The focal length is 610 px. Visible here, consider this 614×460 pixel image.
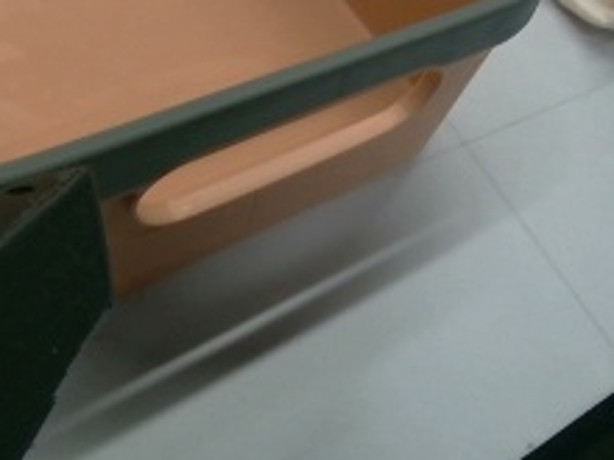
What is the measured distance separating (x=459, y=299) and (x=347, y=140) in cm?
7.5

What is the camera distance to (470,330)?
0.200 meters

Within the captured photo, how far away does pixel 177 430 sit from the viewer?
0.566 ft

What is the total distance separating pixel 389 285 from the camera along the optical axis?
8.02 inches

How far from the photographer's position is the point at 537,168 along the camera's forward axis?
9.40 inches

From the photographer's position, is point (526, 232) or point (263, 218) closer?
point (263, 218)

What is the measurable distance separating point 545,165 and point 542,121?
0.024 meters

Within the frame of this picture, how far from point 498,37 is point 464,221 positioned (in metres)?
0.081

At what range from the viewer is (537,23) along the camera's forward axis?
0.281 meters

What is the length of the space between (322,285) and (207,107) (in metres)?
0.095

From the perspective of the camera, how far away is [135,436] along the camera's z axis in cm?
17.0

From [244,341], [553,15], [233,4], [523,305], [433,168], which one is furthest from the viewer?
[553,15]

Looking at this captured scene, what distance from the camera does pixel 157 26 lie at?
0.242 meters

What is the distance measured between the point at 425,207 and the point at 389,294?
0.127ft

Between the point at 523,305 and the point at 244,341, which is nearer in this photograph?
the point at 244,341

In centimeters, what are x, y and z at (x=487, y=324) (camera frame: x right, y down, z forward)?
(6.2, 3.2, 20.2)

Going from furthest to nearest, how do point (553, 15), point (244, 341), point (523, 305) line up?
point (553, 15), point (523, 305), point (244, 341)

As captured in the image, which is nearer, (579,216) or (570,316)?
(570,316)

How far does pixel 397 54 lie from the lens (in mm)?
137

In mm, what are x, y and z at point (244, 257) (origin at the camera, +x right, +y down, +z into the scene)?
(-20, 9, 201)

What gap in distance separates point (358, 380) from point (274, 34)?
0.471 ft

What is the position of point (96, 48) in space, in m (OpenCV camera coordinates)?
(-0.077, -0.067, 0.232)

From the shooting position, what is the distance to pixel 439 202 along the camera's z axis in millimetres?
223
